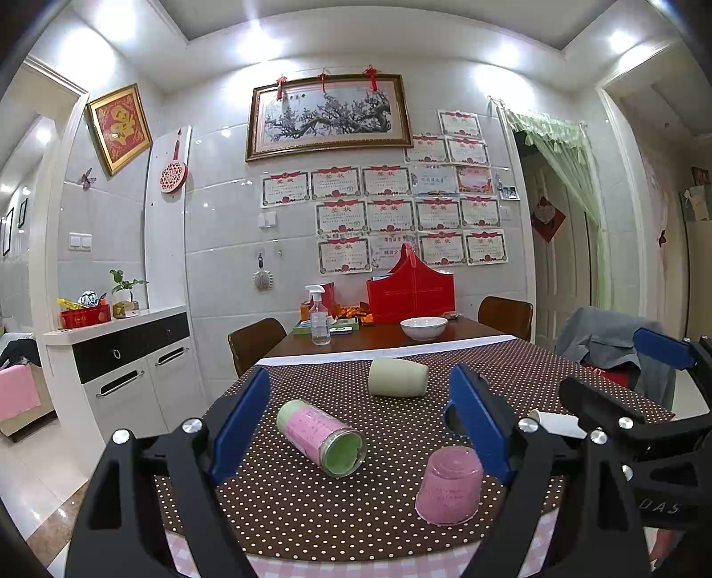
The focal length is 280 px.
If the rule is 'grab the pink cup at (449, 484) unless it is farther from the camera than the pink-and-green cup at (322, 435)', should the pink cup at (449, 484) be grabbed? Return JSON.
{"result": "yes"}

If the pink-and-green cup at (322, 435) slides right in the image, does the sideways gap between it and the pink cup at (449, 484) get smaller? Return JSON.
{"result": "yes"}

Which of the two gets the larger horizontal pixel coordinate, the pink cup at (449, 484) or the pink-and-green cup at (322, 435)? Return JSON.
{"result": "the pink cup"}

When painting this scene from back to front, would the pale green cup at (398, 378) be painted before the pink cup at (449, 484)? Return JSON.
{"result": "yes"}

